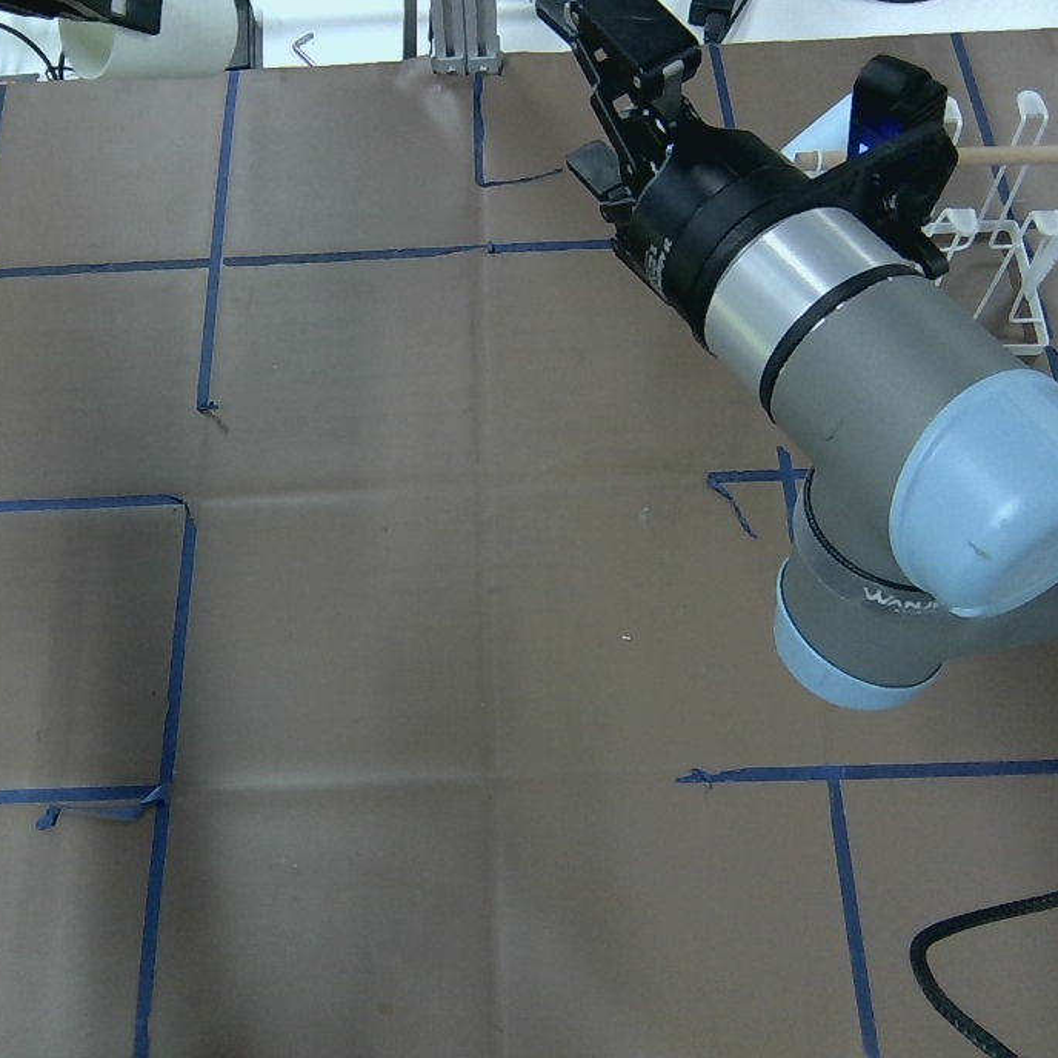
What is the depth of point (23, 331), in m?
0.979
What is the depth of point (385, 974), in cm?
74.0
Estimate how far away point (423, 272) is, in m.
0.978
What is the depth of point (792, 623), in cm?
46.7
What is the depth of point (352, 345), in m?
0.951
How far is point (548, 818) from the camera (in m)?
0.773
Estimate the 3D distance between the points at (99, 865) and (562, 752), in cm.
34.5
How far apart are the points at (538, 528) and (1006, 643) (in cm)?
45.2
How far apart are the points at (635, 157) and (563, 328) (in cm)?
47.7
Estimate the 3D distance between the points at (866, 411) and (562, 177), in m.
0.700
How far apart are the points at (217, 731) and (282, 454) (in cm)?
23.7
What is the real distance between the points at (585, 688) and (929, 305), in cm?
48.9
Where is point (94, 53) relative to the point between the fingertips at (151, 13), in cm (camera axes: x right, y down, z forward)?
-4.5, 0.6, 3.9
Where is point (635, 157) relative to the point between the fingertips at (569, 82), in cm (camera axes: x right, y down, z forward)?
2.2, 5.9, -6.7
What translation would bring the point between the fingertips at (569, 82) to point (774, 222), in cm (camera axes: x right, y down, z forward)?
6.6, 10.2, -12.3
